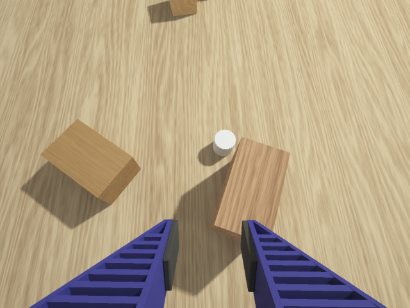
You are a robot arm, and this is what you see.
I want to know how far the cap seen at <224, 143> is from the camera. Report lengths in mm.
215 mm
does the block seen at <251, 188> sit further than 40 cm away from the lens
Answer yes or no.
no
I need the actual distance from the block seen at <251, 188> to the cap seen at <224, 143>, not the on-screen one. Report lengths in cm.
6.5 cm
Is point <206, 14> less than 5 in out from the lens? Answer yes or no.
no
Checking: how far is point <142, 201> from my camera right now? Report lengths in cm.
21.0 cm
